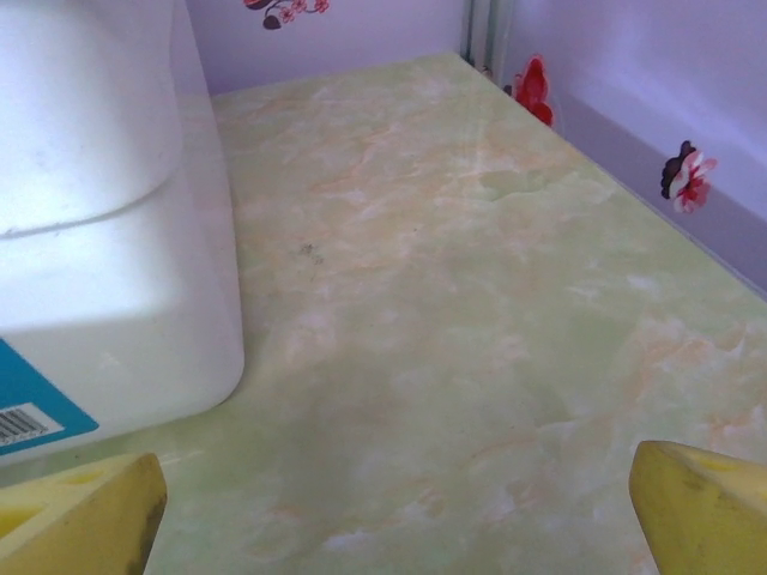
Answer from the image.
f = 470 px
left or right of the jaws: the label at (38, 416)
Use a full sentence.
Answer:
With respect to the fingers, the label at (38, 416) is located on the left.
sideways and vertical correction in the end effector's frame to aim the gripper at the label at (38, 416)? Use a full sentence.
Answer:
The sideways and vertical offset from the gripper's axis to the label at (38, 416) is 112 mm to the left and 26 mm down.
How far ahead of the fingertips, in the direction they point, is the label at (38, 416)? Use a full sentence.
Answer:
Ignoring sideways offset, the label at (38, 416) is ahead of the fingertips along the tool axis by 46 mm.
